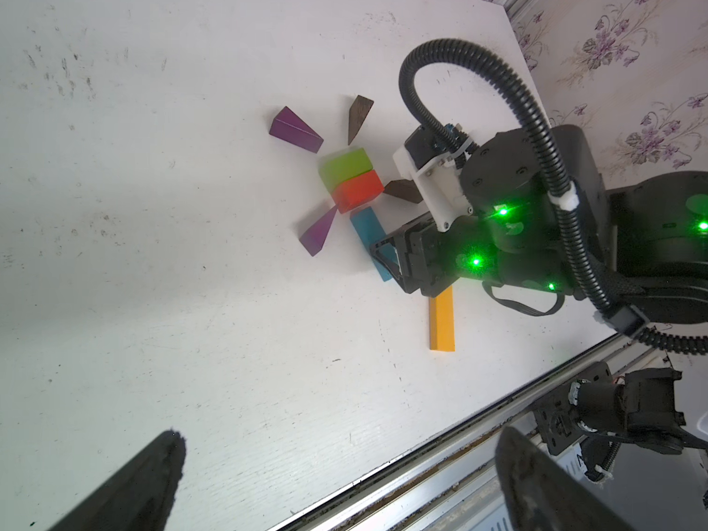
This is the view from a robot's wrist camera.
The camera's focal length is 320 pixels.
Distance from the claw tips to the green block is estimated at 35 centimeters.
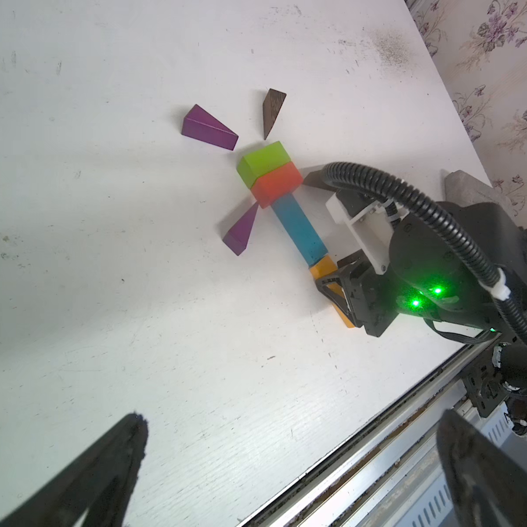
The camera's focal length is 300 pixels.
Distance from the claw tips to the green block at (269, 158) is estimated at 32 centimeters.
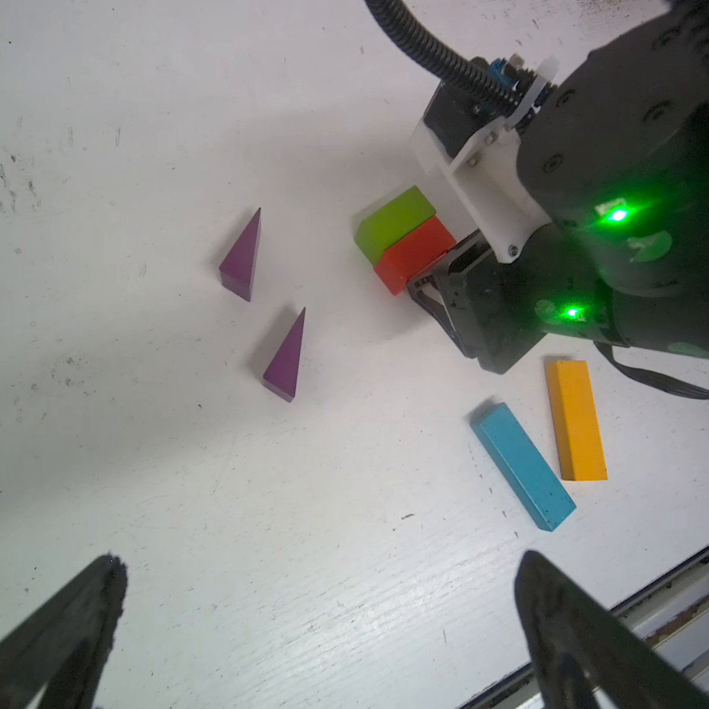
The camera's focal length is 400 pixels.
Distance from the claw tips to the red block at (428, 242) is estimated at 28 centimeters.
